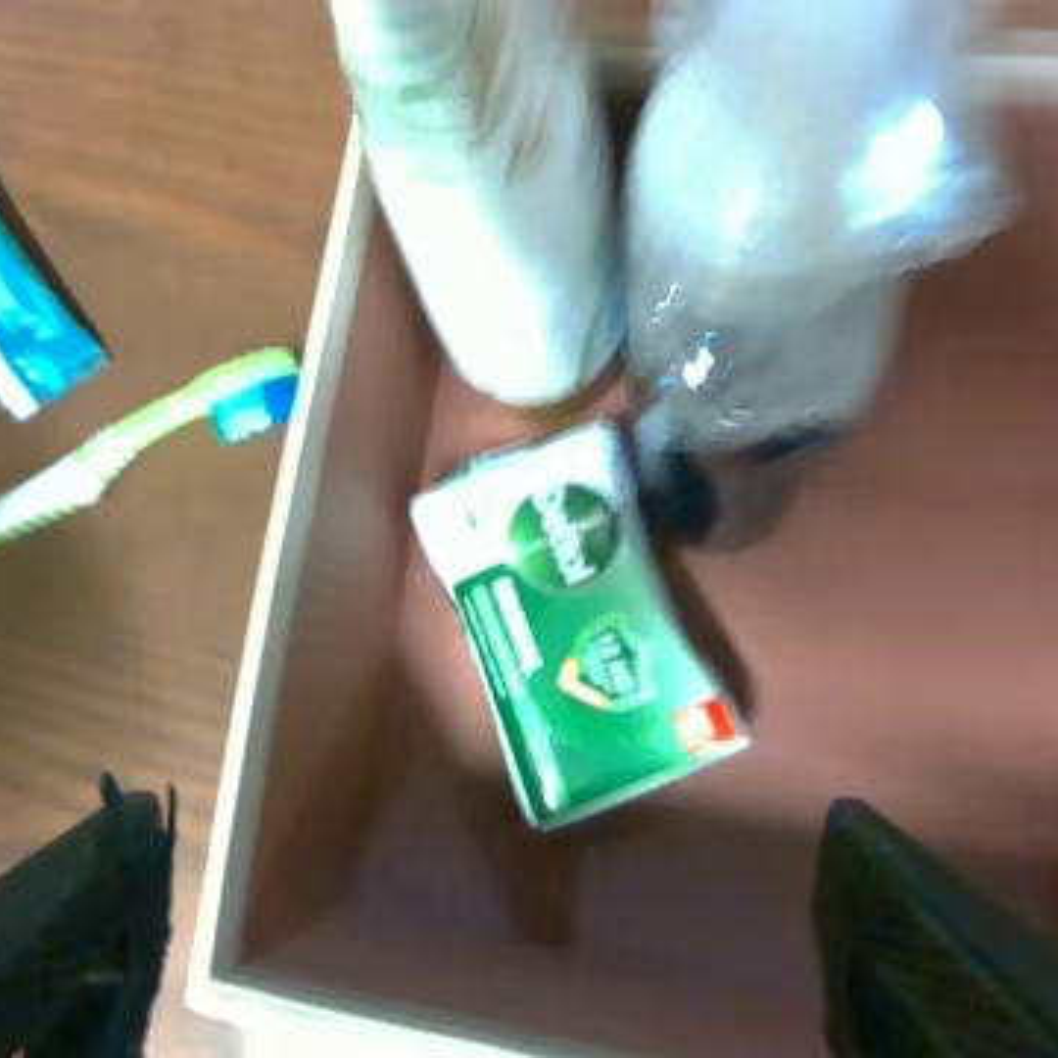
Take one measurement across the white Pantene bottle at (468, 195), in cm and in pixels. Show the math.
Physical size ≈ 4.0 cm
Edges: (385, 217), (610, 160)
Size in pixels = √((610 - 385)² + (217 - 160)²) = 232 px
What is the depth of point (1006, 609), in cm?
24.3
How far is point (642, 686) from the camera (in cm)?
22.4
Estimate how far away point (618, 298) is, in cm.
21.0
